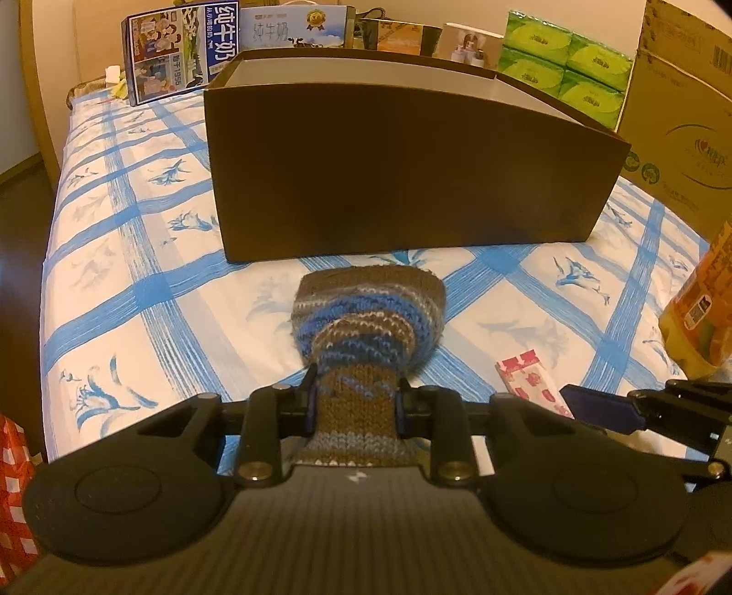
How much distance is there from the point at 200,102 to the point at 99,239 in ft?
1.450

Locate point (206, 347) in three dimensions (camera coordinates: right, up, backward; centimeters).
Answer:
(-8.3, -3.2, -17.3)

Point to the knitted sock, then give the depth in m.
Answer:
(368, 316), 0.140 m

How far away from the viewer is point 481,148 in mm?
196

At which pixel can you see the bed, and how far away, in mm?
(115,275), 203 mm

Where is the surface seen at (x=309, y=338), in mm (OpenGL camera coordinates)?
(-21, -21, -148)

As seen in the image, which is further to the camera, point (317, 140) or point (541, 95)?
point (541, 95)

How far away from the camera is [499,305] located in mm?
216

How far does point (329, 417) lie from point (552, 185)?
0.792 ft

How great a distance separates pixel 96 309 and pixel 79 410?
7.6cm

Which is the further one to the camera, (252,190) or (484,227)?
(484,227)

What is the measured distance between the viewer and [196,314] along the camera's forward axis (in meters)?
0.188

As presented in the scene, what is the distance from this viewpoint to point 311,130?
168 millimetres

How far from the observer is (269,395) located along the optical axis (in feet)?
0.315

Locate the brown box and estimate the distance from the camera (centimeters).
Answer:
[412, 174], 20.1 centimeters

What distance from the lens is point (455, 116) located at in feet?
0.578

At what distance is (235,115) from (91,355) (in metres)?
0.161

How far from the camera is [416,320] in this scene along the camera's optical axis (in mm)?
146

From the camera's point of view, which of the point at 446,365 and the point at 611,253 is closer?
the point at 446,365

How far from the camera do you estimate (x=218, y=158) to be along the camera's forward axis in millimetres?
166
